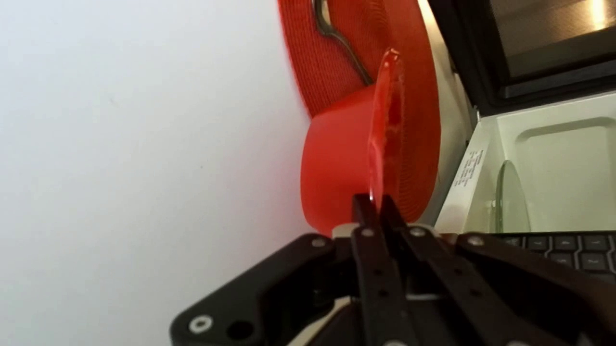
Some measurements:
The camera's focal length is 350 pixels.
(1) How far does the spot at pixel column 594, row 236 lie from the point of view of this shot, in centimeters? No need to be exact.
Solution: 25 cm
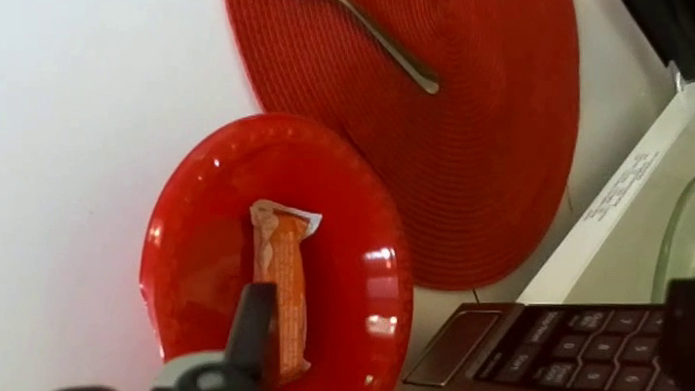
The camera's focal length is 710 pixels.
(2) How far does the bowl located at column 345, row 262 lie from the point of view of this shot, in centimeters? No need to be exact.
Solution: 35 cm
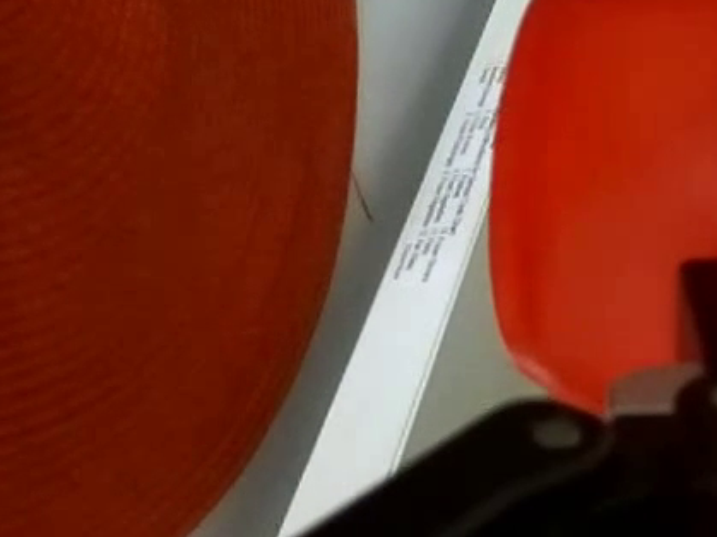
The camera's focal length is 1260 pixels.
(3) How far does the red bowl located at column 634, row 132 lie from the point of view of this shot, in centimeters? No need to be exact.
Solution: 18 cm
